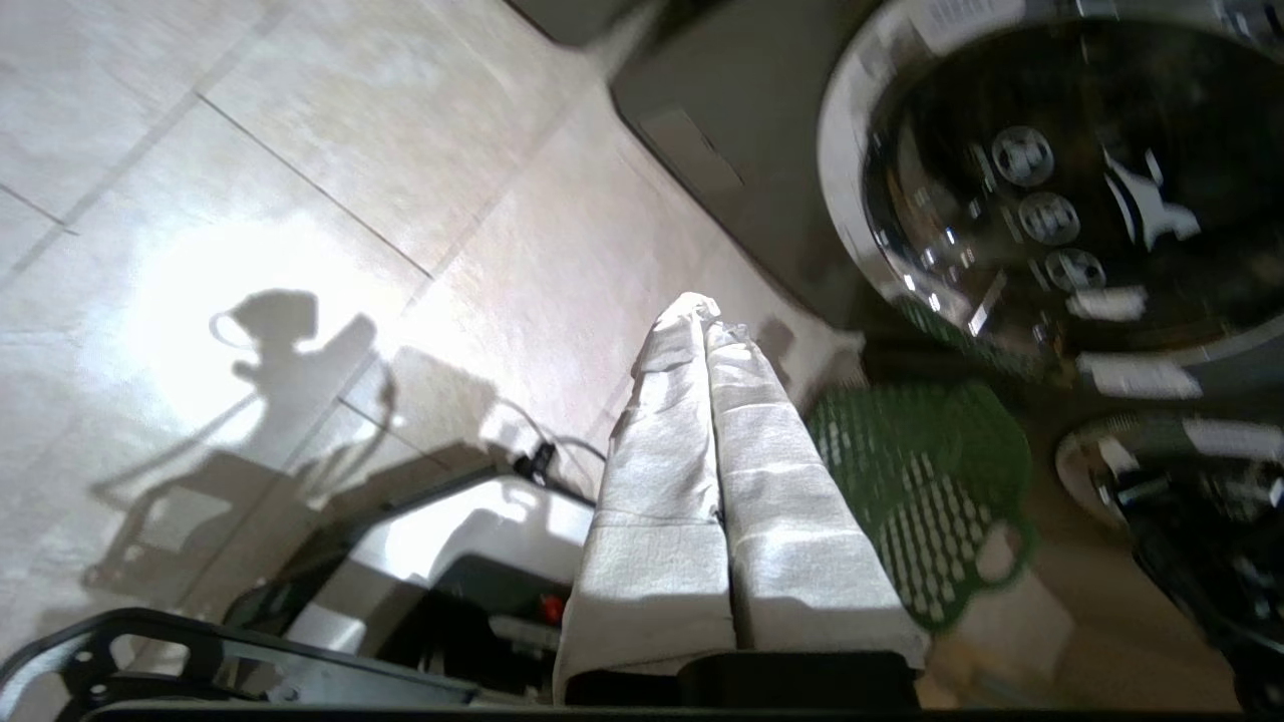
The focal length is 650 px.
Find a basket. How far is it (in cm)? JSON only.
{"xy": [923, 501], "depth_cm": 124.4}
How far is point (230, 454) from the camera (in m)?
0.805
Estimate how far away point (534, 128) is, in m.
0.986
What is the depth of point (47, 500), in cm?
72.0
